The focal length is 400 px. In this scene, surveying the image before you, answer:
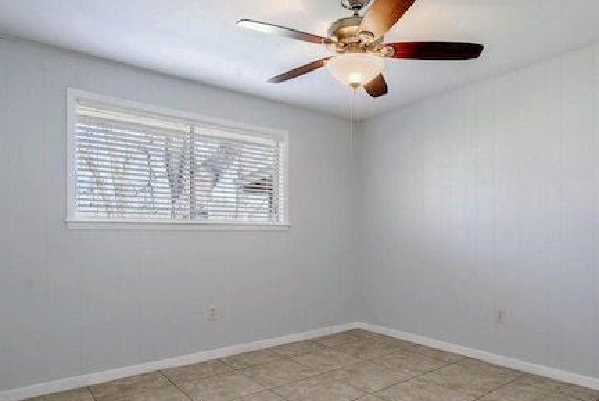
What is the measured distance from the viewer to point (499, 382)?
289 cm

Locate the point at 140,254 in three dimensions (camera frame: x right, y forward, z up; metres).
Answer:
(-1.29, 3.27, -0.45)

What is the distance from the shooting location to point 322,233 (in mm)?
4465

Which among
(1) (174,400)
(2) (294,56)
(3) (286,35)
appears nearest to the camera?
(3) (286,35)

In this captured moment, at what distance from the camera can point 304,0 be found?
2.44m

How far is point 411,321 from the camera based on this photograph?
4091 millimetres

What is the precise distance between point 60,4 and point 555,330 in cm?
409

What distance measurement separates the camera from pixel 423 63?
326cm

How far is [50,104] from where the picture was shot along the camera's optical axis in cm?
299

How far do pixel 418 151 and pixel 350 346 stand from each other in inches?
83.8

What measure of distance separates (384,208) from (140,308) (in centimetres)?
271

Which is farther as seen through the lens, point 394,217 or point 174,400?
point 394,217

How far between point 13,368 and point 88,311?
562 millimetres

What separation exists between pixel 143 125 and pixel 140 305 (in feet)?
4.86

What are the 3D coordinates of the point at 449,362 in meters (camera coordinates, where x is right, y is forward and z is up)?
(1.34, 3.35, -1.44)

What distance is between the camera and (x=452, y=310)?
3712 millimetres

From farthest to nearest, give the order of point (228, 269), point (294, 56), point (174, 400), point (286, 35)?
1. point (228, 269)
2. point (294, 56)
3. point (174, 400)
4. point (286, 35)

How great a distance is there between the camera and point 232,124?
388 cm

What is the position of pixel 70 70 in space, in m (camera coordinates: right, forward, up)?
(-1.68, 3.10, 0.94)

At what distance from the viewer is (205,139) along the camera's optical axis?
375 cm

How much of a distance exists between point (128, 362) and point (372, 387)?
1.94 m

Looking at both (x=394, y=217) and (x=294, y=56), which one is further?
(x=394, y=217)
